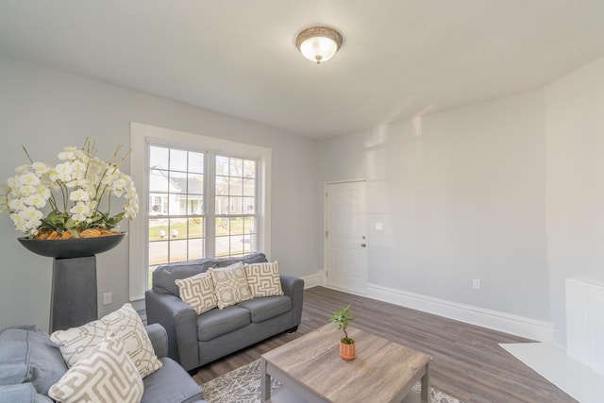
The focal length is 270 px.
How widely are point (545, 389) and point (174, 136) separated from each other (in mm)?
4390

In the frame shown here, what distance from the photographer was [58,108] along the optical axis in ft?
8.59

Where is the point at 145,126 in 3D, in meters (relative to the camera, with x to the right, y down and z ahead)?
(-1.82, -0.87, 3.12)

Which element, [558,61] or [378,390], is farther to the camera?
[558,61]

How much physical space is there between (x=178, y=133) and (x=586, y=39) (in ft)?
13.3

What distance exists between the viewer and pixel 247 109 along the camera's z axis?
366cm

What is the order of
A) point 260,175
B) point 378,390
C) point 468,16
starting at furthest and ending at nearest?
point 260,175, point 468,16, point 378,390

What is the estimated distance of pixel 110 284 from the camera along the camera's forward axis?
9.39ft

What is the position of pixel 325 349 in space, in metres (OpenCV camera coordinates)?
(0.17, 1.07, 1.93)

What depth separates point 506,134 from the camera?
321 cm

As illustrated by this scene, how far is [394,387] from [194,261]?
2.40 m

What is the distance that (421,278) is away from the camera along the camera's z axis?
386 centimetres

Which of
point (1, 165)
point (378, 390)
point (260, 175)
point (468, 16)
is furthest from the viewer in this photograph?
point (260, 175)

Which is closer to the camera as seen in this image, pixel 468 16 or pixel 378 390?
pixel 378 390

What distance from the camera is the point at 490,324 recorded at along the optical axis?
10.6 ft

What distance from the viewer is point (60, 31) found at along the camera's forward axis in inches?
80.8

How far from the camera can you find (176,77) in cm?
276

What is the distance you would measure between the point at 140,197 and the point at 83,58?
1.43 m

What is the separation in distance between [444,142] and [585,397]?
2833mm

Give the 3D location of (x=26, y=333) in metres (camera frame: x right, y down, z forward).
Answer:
(-1.41, 0.68, 1.37)

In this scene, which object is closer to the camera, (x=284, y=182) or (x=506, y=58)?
(x=506, y=58)

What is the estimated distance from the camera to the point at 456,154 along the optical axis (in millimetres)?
3576

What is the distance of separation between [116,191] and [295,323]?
2.29 meters
